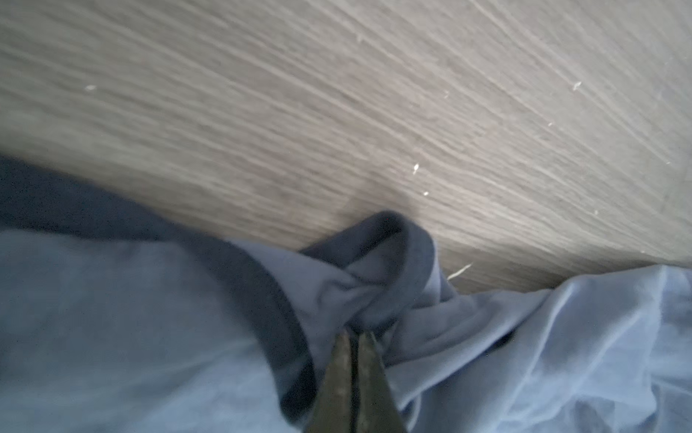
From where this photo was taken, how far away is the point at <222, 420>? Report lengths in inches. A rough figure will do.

4 in

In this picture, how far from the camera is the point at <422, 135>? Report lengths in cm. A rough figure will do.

11 cm

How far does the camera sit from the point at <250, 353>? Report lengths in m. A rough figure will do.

0.10 m

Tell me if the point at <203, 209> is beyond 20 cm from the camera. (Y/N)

N

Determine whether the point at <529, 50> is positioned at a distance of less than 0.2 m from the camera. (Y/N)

Y

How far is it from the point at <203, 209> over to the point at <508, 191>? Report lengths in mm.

144 mm

